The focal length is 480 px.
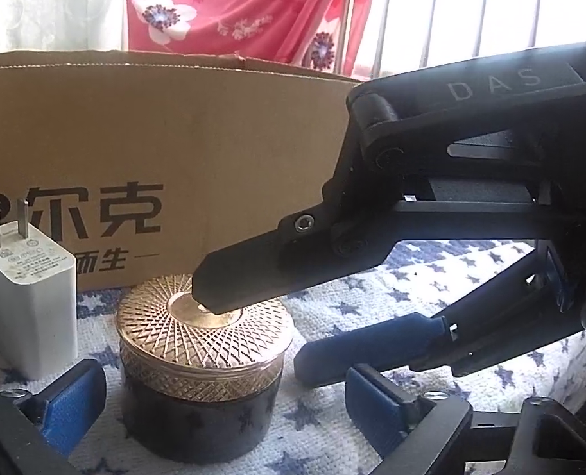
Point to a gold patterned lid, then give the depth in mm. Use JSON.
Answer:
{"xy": [205, 366], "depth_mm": 130}

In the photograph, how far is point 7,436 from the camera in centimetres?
6.9

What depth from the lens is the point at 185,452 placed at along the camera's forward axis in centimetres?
14.6

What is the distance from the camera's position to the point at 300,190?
10.25 inches

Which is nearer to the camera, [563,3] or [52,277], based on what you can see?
[52,277]

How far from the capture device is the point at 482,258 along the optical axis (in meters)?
0.384

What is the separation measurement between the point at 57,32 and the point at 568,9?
3.722ft

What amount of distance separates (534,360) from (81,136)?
0.275 m

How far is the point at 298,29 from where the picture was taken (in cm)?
126.7

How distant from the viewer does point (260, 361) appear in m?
0.136

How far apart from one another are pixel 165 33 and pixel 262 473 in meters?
1.443

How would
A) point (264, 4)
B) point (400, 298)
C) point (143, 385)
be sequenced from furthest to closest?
point (264, 4), point (400, 298), point (143, 385)

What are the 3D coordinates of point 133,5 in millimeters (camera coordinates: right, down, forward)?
(-486, -752, 1344)

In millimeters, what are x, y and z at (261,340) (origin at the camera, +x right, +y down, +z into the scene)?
(-9, 31, 143)

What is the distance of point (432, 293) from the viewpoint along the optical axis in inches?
12.32

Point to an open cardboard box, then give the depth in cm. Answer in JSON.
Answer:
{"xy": [159, 142], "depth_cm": 20.6}

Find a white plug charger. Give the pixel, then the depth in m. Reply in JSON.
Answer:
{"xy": [25, 297], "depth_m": 0.144}

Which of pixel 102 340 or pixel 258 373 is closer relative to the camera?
pixel 258 373

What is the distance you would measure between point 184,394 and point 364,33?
129.4cm

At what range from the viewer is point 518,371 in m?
0.247
